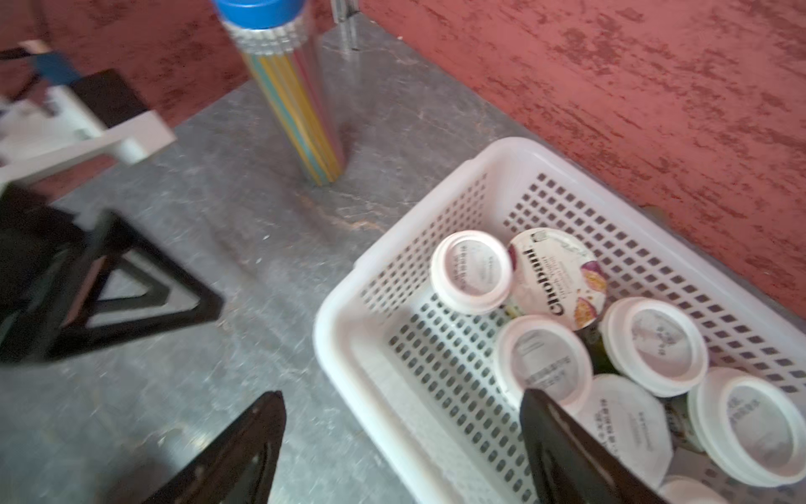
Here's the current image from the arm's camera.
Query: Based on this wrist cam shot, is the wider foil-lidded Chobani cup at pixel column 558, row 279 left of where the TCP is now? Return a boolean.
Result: false
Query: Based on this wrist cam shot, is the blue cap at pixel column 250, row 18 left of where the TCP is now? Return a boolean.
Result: true
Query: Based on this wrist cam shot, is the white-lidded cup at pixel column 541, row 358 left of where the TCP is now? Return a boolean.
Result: false
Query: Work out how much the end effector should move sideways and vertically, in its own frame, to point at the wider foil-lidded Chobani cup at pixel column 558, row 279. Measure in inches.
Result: 5.9 in right / 2.2 in down
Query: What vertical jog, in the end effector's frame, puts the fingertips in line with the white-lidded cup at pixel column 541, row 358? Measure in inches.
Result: 3.4 in down
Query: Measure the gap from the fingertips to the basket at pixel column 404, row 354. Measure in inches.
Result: ~8.4 in
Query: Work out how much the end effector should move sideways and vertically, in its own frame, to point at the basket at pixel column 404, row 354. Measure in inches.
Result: 0.2 in right / 5.5 in down
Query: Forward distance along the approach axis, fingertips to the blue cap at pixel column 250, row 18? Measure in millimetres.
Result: ~184 mm
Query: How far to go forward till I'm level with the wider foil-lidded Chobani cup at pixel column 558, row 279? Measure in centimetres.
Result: ~16.6 cm
